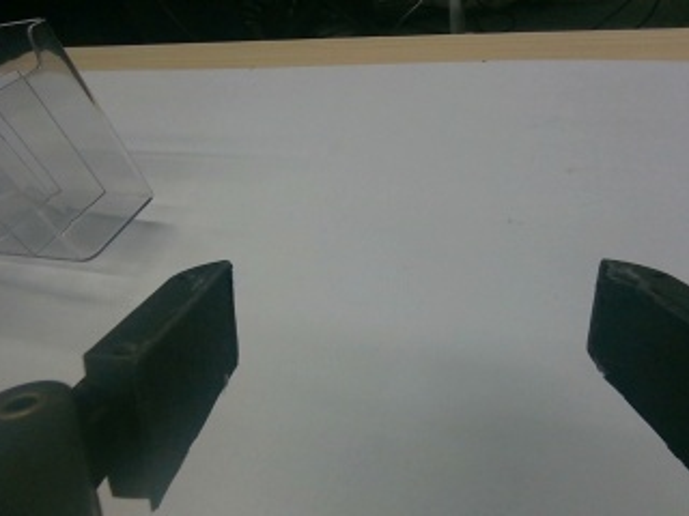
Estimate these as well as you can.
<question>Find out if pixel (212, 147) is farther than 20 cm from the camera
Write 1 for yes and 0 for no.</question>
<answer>1</answer>
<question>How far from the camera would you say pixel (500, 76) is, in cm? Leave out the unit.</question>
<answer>32.4</answer>
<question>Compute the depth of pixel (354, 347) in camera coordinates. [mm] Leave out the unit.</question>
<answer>207</answer>
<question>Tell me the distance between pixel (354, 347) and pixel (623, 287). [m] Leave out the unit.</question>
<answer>0.136</answer>
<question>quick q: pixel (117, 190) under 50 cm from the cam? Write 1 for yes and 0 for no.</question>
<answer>1</answer>
